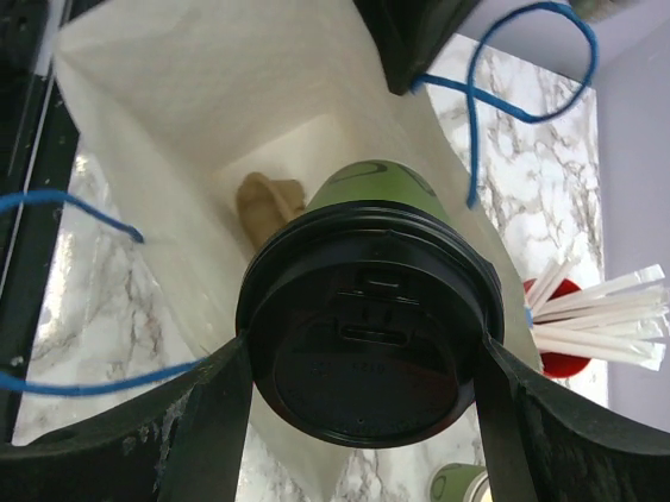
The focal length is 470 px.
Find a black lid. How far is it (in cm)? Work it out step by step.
Position in the image: (363, 351)
Endpoints: (247, 268), (471, 371)
Size in pixels = √((471 - 247)² + (371 - 268)²) = 247 px
Actual size ≈ 7.5 cm
Depth = focal length · actual size / size in pixels = 470 · 7.5 / 247 = 14.3 cm
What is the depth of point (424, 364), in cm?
14.3
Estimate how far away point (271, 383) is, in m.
0.15
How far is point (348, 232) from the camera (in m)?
0.13
